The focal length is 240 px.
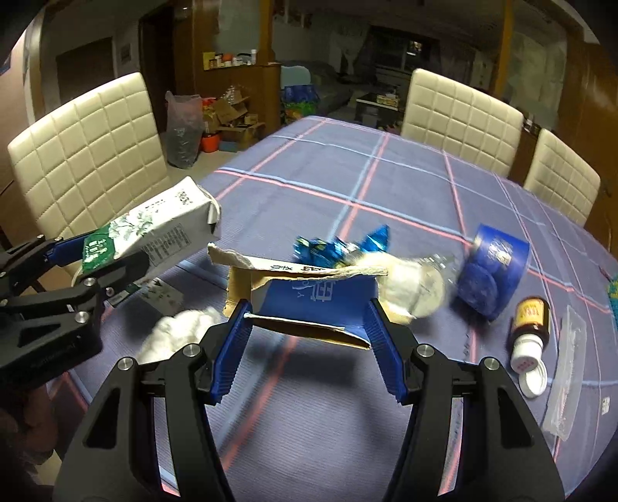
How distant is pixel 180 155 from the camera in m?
1.840

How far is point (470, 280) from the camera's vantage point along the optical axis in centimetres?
15.5

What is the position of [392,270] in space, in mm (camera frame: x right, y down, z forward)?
(58, 16, 158)

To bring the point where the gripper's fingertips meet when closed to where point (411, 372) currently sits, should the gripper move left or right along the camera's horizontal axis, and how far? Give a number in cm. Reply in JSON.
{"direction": "right", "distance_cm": 3.2}

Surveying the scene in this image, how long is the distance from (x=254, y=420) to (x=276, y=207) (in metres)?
0.217

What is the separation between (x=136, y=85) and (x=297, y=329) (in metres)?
0.637

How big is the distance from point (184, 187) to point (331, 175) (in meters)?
0.224

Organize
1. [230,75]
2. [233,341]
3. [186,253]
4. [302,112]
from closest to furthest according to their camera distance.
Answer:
[233,341] → [186,253] → [230,75] → [302,112]

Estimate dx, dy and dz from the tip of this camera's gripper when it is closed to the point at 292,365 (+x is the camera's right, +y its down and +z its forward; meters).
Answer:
(-0.012, 0.044, 0.019)

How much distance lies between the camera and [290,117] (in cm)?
233.2

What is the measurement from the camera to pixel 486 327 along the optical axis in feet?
0.552

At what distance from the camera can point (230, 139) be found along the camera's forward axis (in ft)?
6.844

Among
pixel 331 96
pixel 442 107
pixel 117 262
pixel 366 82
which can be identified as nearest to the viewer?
pixel 117 262

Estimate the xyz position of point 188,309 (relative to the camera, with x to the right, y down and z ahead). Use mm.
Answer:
(-97, 50, 171)

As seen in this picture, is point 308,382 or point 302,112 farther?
point 302,112

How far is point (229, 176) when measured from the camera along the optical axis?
0.318 m

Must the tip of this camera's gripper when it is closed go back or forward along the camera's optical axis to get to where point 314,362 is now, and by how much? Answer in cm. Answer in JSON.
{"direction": "forward", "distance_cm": 2.1}

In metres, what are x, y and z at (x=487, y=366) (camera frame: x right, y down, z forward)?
(0.061, 0.040, 0.057)

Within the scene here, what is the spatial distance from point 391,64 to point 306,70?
11.824 ft

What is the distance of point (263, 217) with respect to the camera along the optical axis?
25.6cm

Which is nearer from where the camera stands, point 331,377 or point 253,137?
point 331,377

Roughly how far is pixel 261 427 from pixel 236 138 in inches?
92.81

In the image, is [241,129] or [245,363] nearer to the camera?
[245,363]

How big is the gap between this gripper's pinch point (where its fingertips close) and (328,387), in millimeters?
58

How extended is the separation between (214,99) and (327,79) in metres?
3.169

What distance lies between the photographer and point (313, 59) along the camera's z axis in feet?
12.442

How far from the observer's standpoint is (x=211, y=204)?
0.140 meters
